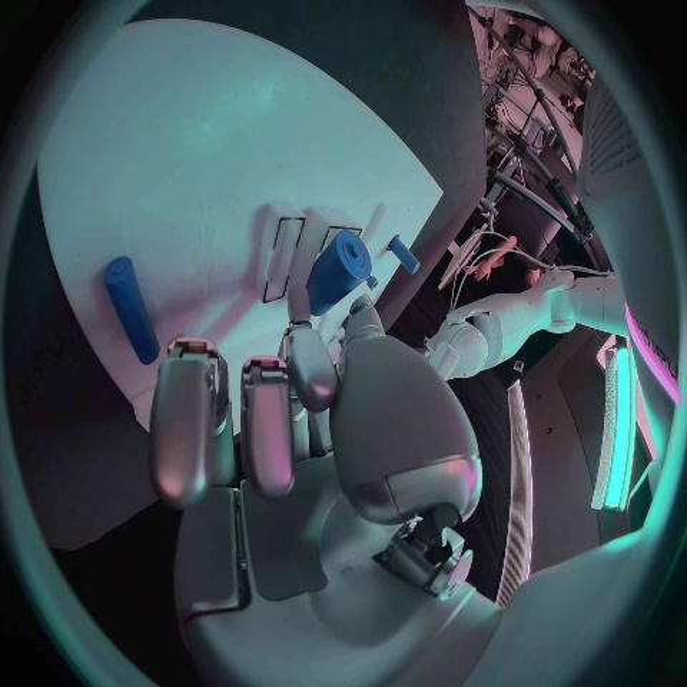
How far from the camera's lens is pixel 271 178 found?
8.6 centimetres

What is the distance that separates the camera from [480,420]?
1512 mm

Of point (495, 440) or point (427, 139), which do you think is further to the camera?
point (495, 440)

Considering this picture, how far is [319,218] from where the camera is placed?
116 mm

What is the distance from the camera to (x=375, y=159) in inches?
4.89

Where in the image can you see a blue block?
[339, 274]

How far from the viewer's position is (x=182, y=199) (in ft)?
0.197

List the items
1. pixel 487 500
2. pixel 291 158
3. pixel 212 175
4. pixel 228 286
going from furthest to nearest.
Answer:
1. pixel 487 500
2. pixel 228 286
3. pixel 291 158
4. pixel 212 175

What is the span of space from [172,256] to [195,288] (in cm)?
2.3

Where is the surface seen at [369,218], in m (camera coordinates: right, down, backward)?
(0.031, -0.097, -0.172)

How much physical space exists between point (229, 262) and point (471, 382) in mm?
2231

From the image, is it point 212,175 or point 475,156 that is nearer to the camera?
point 212,175

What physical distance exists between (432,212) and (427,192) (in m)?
0.079

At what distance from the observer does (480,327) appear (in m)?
0.305

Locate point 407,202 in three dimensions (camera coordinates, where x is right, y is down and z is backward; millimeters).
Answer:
(83, -134, -199)

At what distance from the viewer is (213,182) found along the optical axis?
0.066 metres

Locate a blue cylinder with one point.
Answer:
(130, 307)

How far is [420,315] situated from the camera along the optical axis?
5.756 ft

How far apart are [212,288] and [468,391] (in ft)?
6.839
